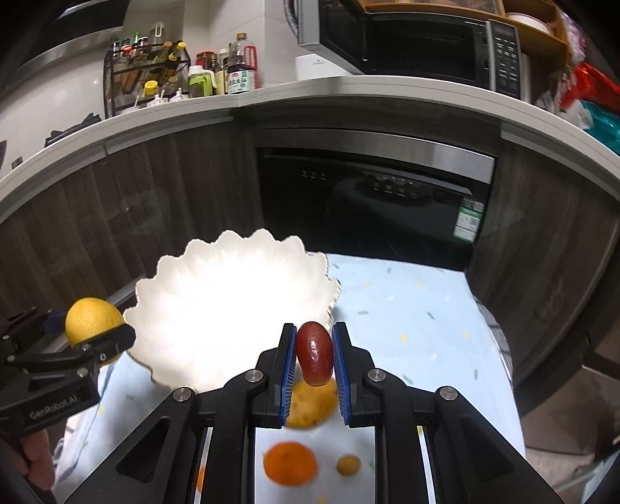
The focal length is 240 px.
the small dark red oval fruit at column 314, row 354 range from camera	0.103 metres.
lens-to-pixel column 357, row 463 distance	0.158 metres.
depth order pixel column 122, row 216 vs pixel column 441, row 127 - farther	Pixel column 122, row 216.
lens-to-pixel column 480, row 226 distance	0.368 metres.
pixel column 393, row 321 depth	0.314 metres.
